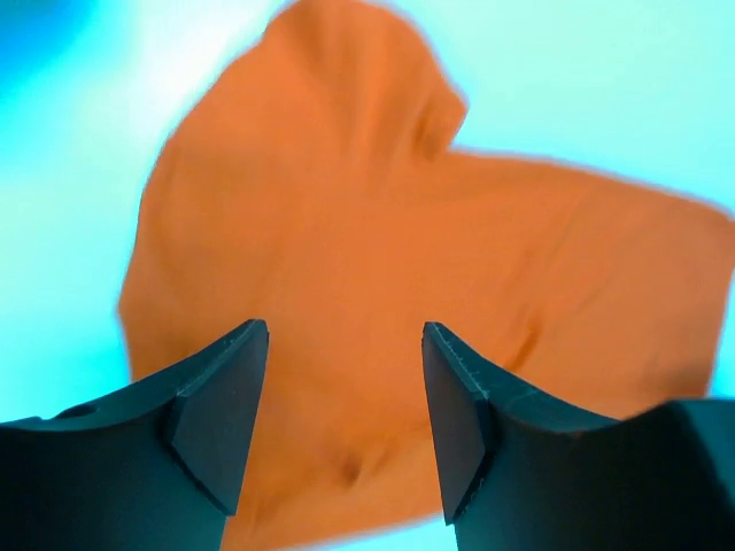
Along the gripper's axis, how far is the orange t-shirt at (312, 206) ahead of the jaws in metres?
Around 0.171 m.
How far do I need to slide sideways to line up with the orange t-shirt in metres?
0.030 m to the left.
